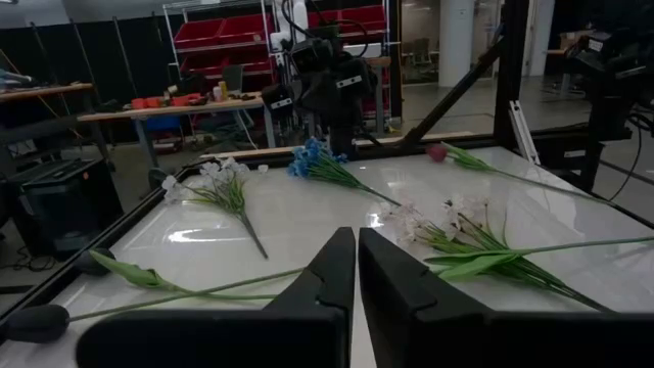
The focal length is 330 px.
Starting above the dark bud at <37, 325>, does the gripper need to move left in the image to reach the leaf at <144, 277>? No.
Measuring horizontal pixel position from the image's left edge, is the leaf at <144, 277> nearer to that edge than the dark bud at <37, 325>? No.
A stop to keep the stem at <280, 275> from being dragged toward the gripper should go on which side of the stem at <280, 275>, left or right, in the camera's view? Right.
